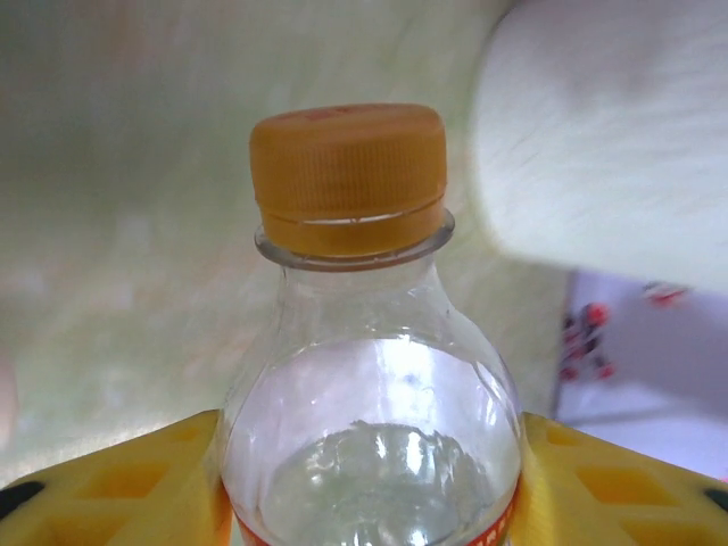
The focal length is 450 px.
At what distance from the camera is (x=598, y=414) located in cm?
60.6

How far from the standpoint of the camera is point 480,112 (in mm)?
329

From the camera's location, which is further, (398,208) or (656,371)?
(656,371)

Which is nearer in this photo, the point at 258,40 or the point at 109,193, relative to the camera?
the point at 109,193

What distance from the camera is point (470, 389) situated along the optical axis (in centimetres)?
7.7

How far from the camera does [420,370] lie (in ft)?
0.250

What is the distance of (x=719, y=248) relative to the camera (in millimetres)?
261

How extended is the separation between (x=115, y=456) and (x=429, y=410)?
51 mm

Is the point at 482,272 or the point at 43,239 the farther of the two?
the point at 482,272

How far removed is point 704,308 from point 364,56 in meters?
0.512

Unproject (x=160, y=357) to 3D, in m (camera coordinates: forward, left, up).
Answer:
(0.185, 0.085, -0.035)

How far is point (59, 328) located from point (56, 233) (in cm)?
3.3

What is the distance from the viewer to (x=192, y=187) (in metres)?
0.185

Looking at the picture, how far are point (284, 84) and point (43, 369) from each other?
155mm

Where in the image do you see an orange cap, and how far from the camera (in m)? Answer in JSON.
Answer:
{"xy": [346, 175], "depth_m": 0.063}

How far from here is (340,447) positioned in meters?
0.074

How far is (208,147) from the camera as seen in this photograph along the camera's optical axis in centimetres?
18.9

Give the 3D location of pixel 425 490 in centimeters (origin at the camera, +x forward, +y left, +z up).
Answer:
(7.3, -1.0, -3.6)
